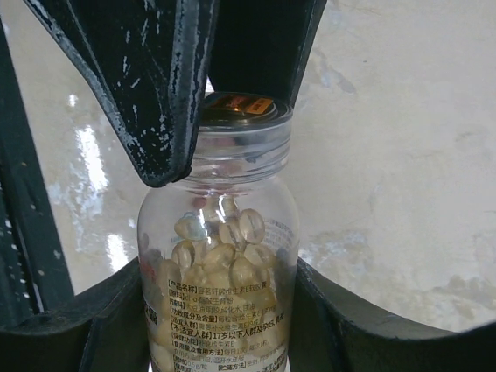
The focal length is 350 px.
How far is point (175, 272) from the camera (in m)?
0.09
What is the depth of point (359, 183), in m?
0.36
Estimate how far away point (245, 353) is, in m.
0.10
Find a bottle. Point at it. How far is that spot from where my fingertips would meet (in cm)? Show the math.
Where the fingertips would meet: pixel (219, 256), depth ≈ 14.9 cm
Bottle: pixel (219, 241), depth ≈ 8.7 cm
Forward = object depth − fingertip depth = 8.7 − 14.9 = -6.2 cm
Right of the fingertips ≈ 0.0 cm
Down from the fingertips ≈ -1.1 cm
Total distance = √(forward² + right² + down²) = √((-6.2)² + 0.0² + (-1.1)²) = 6.3 cm
